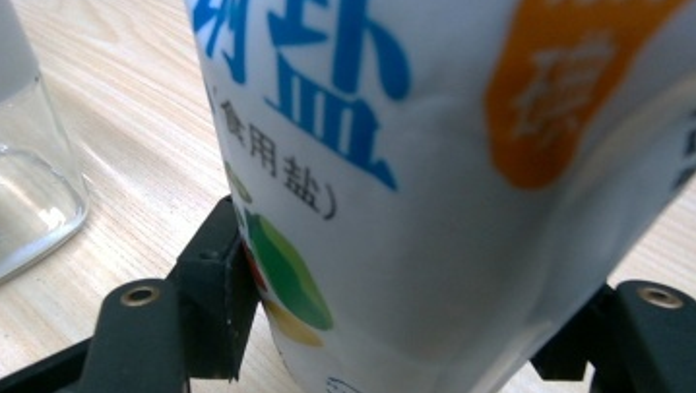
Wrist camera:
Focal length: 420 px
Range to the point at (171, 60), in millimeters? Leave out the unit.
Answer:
259
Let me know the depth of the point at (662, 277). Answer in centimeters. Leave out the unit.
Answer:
20.8
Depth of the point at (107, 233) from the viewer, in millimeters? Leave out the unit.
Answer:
170
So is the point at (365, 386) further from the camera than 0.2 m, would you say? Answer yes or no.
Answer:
No.
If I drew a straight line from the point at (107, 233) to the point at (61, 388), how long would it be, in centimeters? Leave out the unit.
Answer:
12.1
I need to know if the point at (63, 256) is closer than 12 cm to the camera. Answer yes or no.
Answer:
No.
